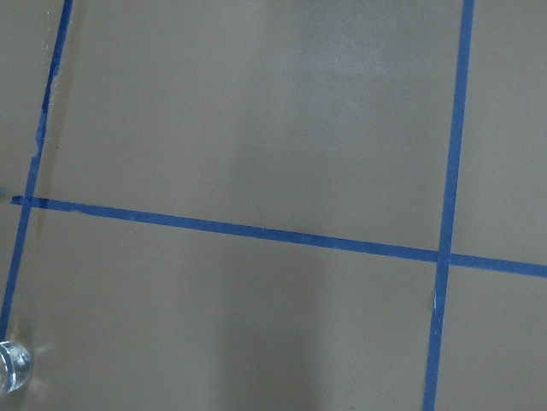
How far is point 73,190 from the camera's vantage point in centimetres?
39.3

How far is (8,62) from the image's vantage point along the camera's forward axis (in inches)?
16.35

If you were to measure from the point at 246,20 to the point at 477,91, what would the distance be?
0.229m

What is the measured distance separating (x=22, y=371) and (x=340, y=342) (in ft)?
0.977

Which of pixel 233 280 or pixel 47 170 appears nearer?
pixel 233 280

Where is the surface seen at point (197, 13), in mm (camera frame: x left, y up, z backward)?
(77, 192, -397)

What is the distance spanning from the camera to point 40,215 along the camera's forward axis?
1.293ft

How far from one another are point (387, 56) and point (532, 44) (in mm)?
129

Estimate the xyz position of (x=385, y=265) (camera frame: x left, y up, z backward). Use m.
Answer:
(-0.100, -0.055, -0.353)

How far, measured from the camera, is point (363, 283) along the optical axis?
35.4 centimetres

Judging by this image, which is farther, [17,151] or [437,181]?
[17,151]

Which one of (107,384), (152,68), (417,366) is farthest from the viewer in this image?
(152,68)

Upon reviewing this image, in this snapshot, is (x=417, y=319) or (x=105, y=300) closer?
(x=417, y=319)

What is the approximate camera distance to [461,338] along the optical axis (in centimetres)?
34.1

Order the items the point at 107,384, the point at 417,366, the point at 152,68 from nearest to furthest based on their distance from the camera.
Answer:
1. the point at 417,366
2. the point at 107,384
3. the point at 152,68

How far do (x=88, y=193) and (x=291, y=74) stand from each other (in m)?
0.230

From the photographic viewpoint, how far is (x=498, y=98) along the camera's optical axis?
35.7cm

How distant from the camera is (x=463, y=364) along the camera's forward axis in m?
0.338

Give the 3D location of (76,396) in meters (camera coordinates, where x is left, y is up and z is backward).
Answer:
(0.187, -0.181, -0.372)

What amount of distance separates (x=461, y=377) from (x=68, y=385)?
14.10 inches

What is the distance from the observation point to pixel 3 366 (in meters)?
0.354

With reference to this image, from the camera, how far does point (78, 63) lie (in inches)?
15.99

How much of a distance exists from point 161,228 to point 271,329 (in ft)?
0.460
